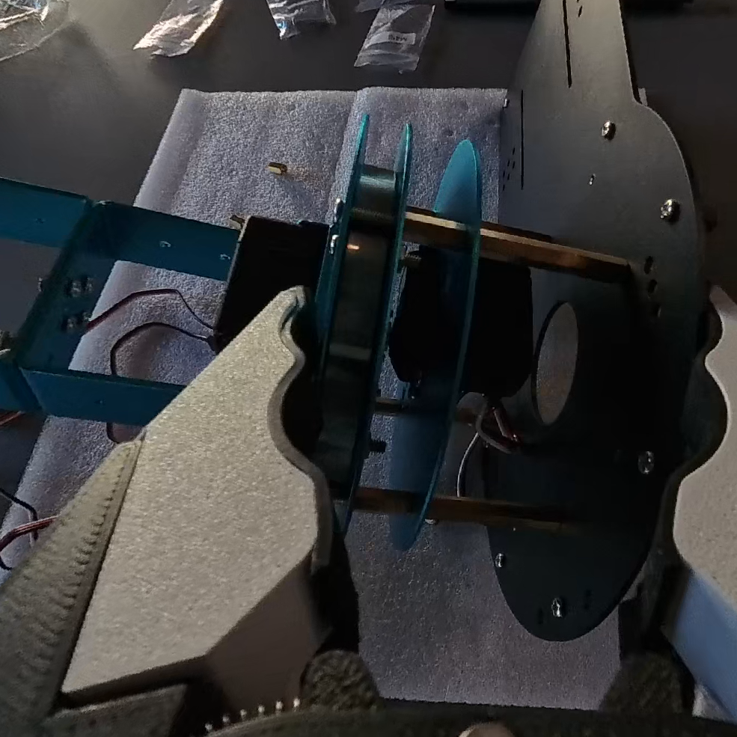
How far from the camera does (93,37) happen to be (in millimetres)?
449

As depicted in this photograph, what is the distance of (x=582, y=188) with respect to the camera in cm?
17.1

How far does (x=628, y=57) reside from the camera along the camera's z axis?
0.147 meters

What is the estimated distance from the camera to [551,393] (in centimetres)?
17.4

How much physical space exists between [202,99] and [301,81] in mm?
60

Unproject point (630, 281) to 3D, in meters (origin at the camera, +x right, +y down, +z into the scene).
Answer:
(0.065, -0.022, 0.136)

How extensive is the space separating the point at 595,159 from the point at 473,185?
1.91 inches

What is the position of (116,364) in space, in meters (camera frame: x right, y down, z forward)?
(-0.112, -0.004, 0.322)

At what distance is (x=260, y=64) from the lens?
401mm

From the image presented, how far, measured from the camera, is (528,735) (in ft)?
0.169

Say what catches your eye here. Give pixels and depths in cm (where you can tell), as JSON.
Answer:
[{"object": "teal discs", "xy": [364, 322], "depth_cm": 13.0}, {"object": "black base plate", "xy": [598, 245]}, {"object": "white foam sheet", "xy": [255, 152], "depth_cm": 36.4}]

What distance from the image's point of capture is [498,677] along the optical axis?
0.217 metres

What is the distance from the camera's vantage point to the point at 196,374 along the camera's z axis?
307 millimetres
